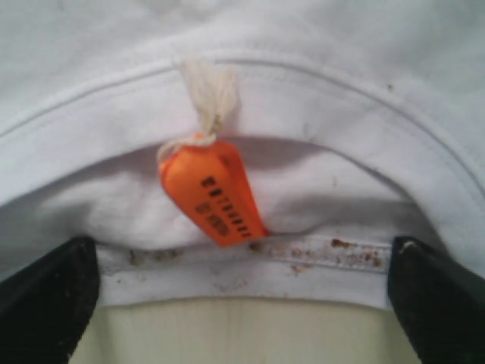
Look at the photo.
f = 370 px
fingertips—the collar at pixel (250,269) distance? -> I estimate 8 mm.
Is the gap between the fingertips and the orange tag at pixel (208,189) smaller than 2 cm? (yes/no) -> no
